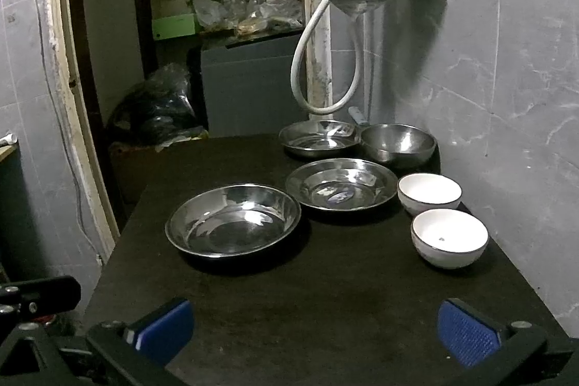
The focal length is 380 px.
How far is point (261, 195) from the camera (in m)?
0.492
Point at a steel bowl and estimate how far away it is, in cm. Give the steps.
Location: (226, 222)
Opposite edges: (167, 236), (298, 206)
Apparent size = sqrt((298 - 167)**2 + (236 - 206)**2) = 134 px
Real size ~ 16.4 cm
Distance = focal length * real size / apparent size = 380 * 16.4 / 134 = 46.5 cm
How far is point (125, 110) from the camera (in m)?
1.801
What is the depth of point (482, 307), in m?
0.345
